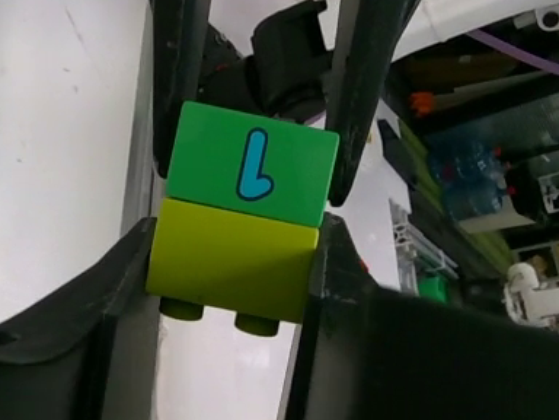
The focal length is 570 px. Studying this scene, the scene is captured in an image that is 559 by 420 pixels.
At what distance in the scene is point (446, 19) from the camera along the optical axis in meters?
0.42

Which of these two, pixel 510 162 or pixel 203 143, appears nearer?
pixel 203 143

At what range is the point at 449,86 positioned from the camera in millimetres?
4438

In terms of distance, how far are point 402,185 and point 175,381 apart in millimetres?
698

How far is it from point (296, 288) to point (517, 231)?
213.89 inches

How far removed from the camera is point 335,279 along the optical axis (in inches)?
4.08

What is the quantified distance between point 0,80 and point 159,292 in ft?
1.01

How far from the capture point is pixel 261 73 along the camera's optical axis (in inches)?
19.55

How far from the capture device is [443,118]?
4484 mm

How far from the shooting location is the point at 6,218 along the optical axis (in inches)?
13.33

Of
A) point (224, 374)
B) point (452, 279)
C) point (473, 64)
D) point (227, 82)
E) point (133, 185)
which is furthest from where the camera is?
point (473, 64)

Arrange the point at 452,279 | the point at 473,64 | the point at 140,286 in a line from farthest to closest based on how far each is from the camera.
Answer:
1. the point at 473,64
2. the point at 452,279
3. the point at 140,286

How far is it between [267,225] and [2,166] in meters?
0.29

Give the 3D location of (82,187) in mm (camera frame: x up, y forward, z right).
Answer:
(16, 399, -142)

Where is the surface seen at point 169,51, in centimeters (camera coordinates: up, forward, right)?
(3.2, 11.3, -2.2)

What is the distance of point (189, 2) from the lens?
0.11 m

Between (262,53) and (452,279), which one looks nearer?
(262,53)

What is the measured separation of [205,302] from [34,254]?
27.4cm

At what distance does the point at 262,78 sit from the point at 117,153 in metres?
0.14

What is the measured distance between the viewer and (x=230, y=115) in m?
0.11

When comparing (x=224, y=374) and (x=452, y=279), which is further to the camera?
(x=452, y=279)

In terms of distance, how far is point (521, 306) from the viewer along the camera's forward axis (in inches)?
42.93

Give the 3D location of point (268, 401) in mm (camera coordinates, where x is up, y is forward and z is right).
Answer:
(-170, 522, -11)
